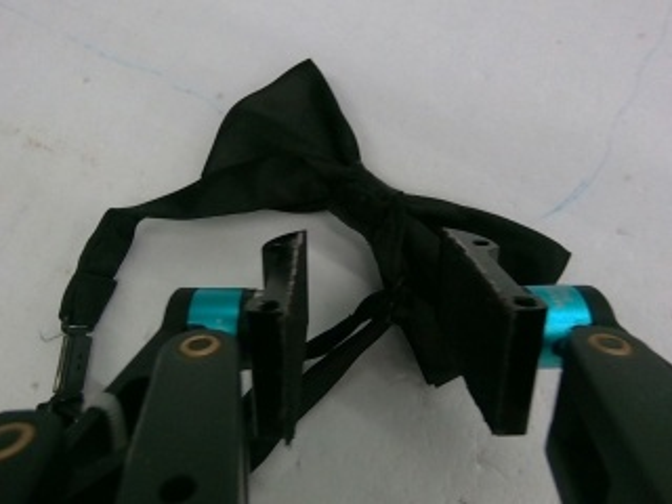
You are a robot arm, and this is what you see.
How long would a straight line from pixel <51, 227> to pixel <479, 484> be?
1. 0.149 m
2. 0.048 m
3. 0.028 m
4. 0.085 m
1
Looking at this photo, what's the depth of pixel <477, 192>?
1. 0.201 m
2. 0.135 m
2
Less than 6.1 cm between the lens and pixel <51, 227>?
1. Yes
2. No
2
